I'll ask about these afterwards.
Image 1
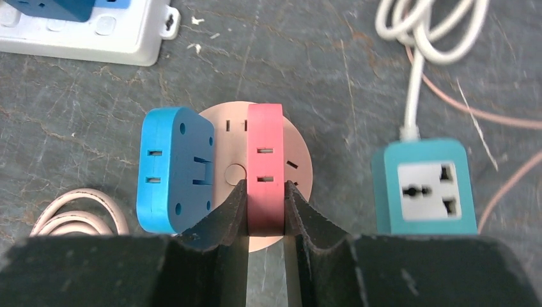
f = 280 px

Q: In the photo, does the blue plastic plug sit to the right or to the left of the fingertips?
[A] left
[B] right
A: A
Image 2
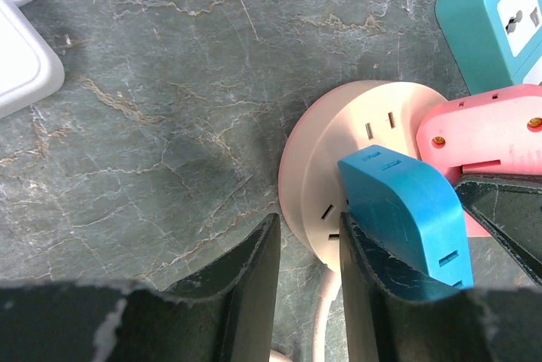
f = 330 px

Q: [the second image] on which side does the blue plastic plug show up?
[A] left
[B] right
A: B
